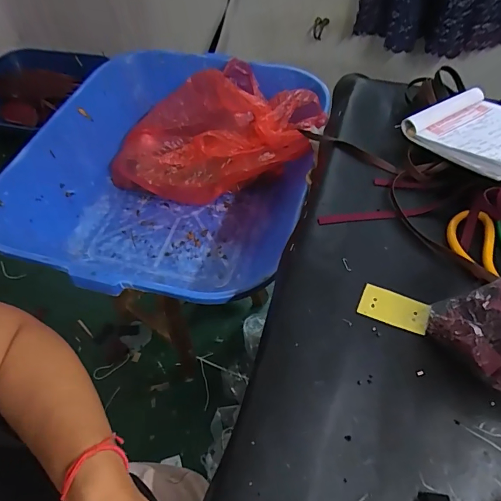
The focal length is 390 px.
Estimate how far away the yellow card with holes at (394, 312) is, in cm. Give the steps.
Edge pixels: (360, 297), (427, 321)
Physical span ≈ 7.3 cm
Apparent span = √((427 − 360)² + (321 − 297)²) = 71 px
Depth = focal length × physical span ÷ apparent span = 390 × 7.3 ÷ 71 = 40.1 cm
